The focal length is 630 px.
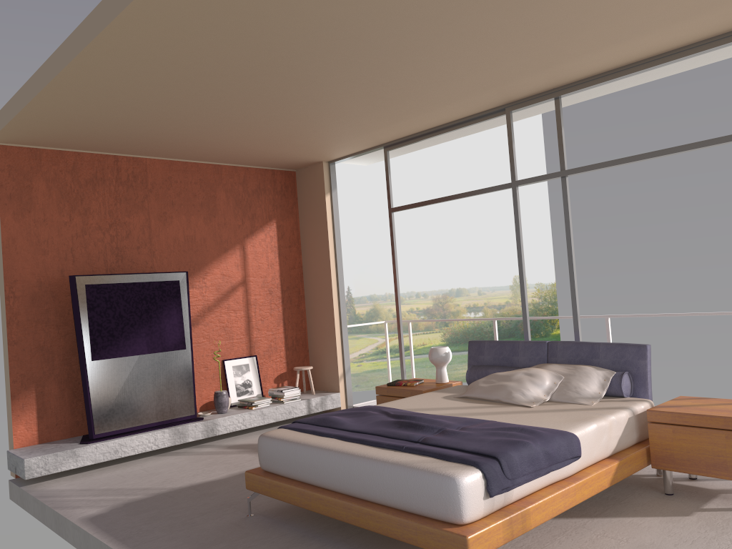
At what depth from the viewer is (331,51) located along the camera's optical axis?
14.4 feet

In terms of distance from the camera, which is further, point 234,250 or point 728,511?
point 234,250

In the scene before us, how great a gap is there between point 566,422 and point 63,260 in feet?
16.4

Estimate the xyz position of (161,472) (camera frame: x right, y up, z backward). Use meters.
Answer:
(-1.84, -1.79, -5.71)

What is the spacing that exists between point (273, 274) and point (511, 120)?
3.55 meters

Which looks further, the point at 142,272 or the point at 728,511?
the point at 142,272

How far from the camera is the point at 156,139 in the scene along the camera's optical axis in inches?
248

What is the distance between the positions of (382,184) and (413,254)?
3.00m

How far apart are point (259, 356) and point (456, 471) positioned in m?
4.94

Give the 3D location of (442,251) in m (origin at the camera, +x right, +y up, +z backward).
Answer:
(3.03, 0.92, -25.03)

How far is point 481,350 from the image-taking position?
5.80 metres

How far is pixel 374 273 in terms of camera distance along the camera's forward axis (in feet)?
81.7

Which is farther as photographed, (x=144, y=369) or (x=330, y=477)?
(x=144, y=369)

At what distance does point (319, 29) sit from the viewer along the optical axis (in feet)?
13.1

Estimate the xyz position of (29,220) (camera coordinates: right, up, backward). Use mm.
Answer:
(-3261, 523, -6146)

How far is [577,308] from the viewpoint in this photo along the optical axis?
5598mm

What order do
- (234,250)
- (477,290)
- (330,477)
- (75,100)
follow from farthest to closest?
1. (477,290)
2. (234,250)
3. (75,100)
4. (330,477)

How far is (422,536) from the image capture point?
3.16 metres

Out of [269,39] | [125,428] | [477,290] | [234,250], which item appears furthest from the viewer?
[477,290]

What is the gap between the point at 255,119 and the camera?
5.89 m

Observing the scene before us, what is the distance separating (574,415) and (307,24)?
3.03 meters

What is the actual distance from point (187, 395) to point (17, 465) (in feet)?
5.36

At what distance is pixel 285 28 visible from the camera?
3.95m
